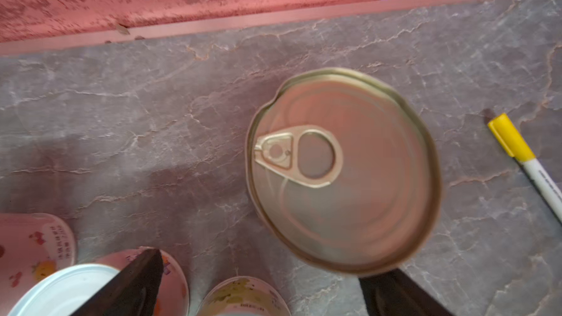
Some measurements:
What offset, measured in the gripper's frame, separates the fingertips from the can at 343,172 in centimeters?
Move the gripper 3.2 centimetres right, 4.3 centimetres up and 0.3 centimetres forward.
how far in front of the tool tip is the yellow-capped pen at 496,126, along the approach
I need it in centimeters.
The yellow-capped pen at 496,126: 11.9 centimetres.
To aim straight at the yellow-capped pen at 496,126, how far up or down in the gripper's own frame should the gripper travel in centimeters?
Move 1.1 centimetres up.
How far is the yellow-capped pen at 496,126 laterally from where the fingertips are in centimeters?
22.1 centimetres right, approximately.
